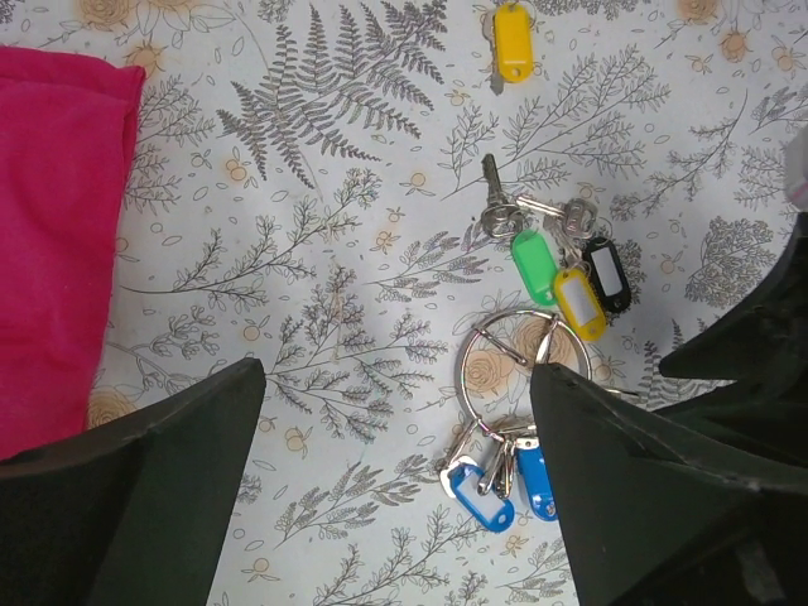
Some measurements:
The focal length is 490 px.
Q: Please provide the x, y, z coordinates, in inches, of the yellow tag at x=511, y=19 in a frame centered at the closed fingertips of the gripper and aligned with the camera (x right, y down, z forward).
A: 2.7, -7.8, 6.0
